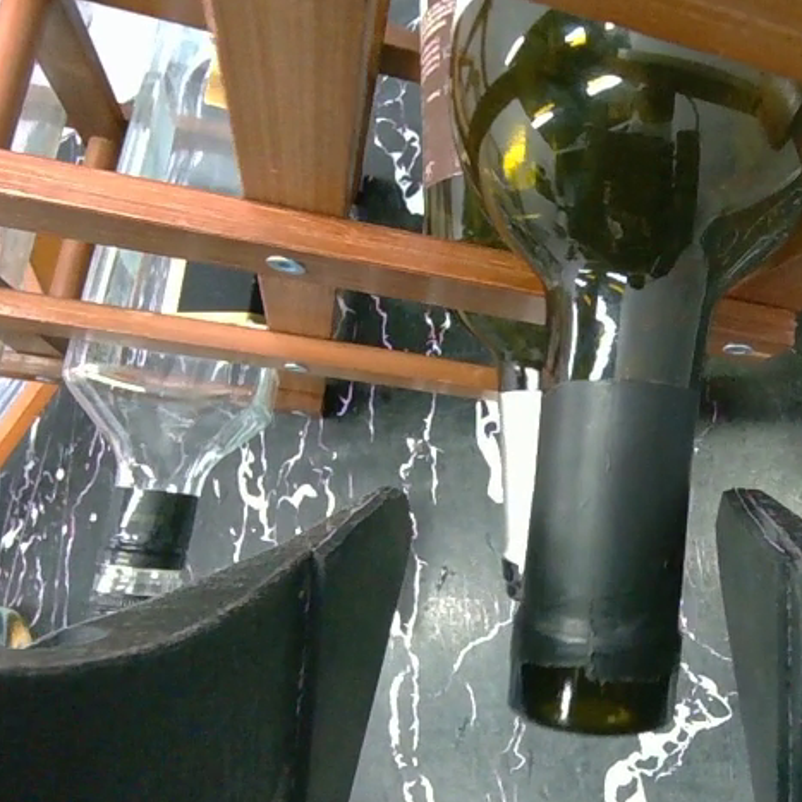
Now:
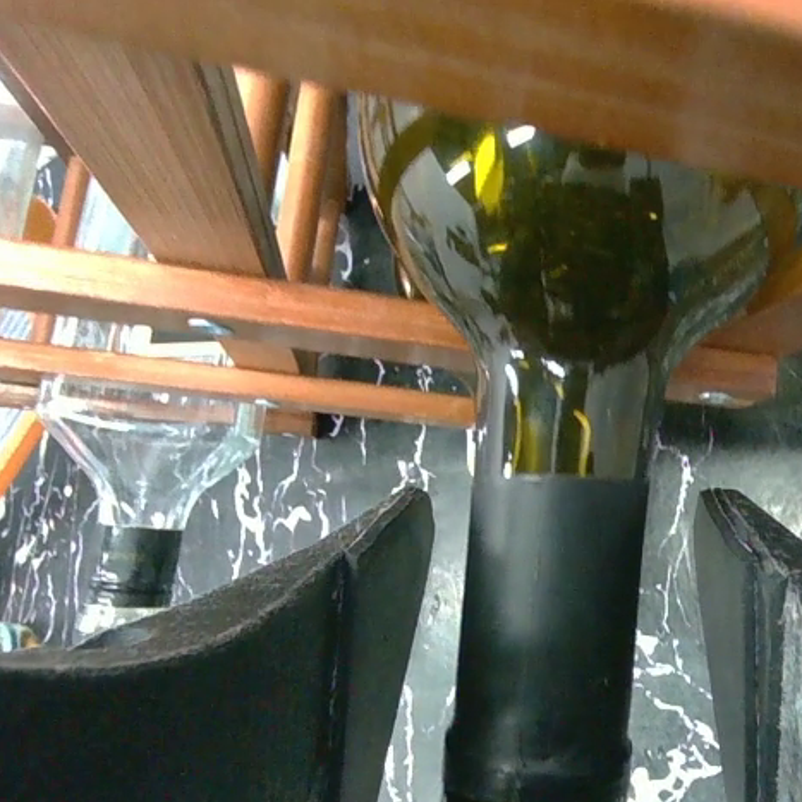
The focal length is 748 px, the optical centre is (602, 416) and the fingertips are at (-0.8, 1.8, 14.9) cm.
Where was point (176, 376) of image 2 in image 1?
[210, 337]
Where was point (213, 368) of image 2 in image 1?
[245, 330]
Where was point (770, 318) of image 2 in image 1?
[796, 266]
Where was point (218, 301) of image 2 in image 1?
[300, 238]
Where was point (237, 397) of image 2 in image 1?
[266, 361]
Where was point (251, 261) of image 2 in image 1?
[336, 199]
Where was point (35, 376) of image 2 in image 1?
[59, 342]
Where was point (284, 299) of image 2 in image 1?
[359, 238]
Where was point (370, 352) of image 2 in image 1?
[425, 294]
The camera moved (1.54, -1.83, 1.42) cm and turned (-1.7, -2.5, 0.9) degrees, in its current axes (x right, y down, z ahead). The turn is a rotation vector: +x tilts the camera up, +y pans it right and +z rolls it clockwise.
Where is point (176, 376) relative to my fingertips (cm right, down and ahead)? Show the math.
In image 1: (210, 337)
Lens distortion: small
With the camera's turn undone = (210, 337) rotated by (1.7, 2.5, -0.9) degrees = (248, 322)
Parallax in x = 248 - 176 = 72 px
Pixels from centre = 248 - 602 = -354 px
Depth = (focal length × move right - pixels from centre × move ahead) / parallax = (748 × 1.54 - (-354) × 1.42) / 72 = (1151.92 - (-502.68)) / 72 = 1654.6 / 72 = 23.0 cm
Right of the camera ≈ -13.3 cm
Down from the camera ≈ -1.2 cm
Offset = (right, down, depth) - fingertips = (-13.3, -1.2, 23.0) - (-0.8, 1.8, 14.9) = (-12.5, -3.0, 8.1) cm
Would the fingertips close on that exact spot? no
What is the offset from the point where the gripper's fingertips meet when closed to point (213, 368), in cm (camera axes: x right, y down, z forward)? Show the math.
In image 1: (245, 330)
Lens distortion: small
With the camera's turn undone = (245, 330) rotated by (1.7, 2.5, -0.9) degrees = (282, 315)
Parallax in x = 282 - 213 = 69 px
Pixels from centre = 282 - 602 = -320 px
Depth = (focal length × move right - pixels from centre × move ahead) / parallax = (748 × 1.54 - (-320) × 1.42) / 69 = (1151.92 - (-454.4)) / 69 = 1606.32 / 69 = 23.3 cm
Right of the camera = (x - centre x) × depth / focal length = (213 - 602) × 23.3 / 748 = -12.1 cm
Down from the camera = (y - centre y) × depth / focal length = (368 - 416) × 23.3 / 748 = -1.5 cm
Offset = (right, down, depth) - fingertips = (-12.1, -1.5, 23.3) - (-0.8, 1.8, 14.9) = (-11.3, -3.3, 8.4) cm
Would the fingertips close on that exact spot? no
